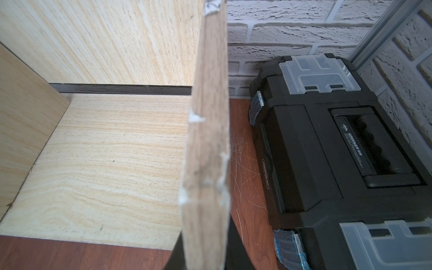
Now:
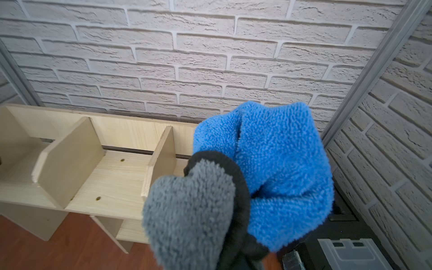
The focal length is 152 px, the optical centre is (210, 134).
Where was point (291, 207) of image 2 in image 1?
moved
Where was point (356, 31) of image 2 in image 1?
out of view
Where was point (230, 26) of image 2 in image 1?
out of view
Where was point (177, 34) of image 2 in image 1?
out of view
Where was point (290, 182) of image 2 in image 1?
moved
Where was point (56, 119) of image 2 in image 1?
out of view
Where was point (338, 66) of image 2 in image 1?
out of view
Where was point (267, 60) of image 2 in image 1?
out of view
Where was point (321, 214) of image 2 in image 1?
moved
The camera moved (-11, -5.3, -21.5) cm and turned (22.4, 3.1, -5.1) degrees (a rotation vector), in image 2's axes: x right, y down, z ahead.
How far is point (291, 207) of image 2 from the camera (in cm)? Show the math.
Match in image 1: it moved, so can't triangulate
Depth ≈ 6.9 cm
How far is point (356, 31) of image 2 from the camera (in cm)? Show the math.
Match in image 1: out of view, so can't triangulate
Depth ≈ 41.5 cm
